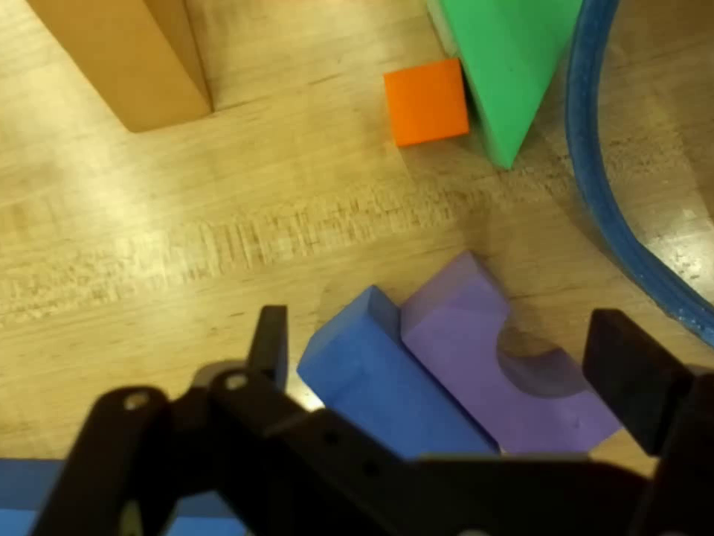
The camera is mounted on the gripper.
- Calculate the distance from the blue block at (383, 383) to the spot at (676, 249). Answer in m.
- ~0.129 m
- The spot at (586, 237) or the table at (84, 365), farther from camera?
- the table at (84, 365)
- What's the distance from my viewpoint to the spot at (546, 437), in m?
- ~0.196 m
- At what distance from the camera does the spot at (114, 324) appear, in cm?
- ~25.1 cm
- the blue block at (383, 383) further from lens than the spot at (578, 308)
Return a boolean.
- false
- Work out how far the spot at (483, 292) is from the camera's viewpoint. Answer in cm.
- ~18.7 cm
